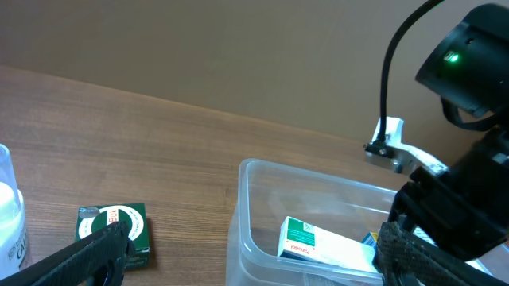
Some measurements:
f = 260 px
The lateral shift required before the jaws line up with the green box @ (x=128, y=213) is 13.1 cm left.
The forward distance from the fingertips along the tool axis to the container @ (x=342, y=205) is 19.2 cm.
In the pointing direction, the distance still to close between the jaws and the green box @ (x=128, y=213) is 13.6 cm.
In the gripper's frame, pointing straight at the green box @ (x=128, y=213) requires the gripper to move down.
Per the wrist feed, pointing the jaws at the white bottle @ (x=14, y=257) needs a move down.
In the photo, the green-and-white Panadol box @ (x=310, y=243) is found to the right of the gripper.
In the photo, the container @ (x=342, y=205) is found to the right of the gripper.
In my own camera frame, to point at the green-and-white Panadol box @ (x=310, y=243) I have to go down.
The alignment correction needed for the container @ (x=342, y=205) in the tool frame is 11.2 cm right and 14.5 cm down.
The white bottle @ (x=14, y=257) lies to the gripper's left.
